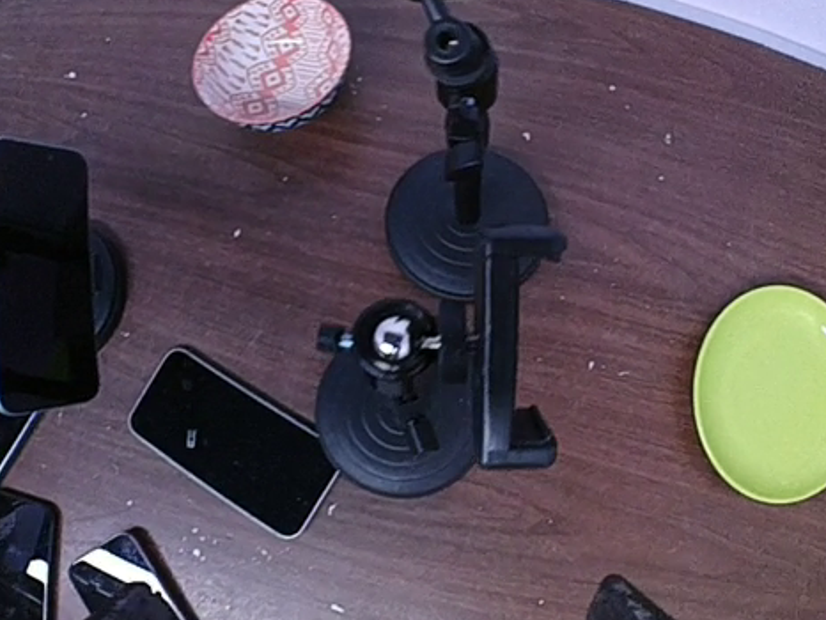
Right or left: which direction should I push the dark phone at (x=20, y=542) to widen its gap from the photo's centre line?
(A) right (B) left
B

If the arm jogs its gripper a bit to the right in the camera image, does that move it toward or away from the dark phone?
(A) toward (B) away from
B

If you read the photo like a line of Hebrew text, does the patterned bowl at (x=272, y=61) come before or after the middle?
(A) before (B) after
B

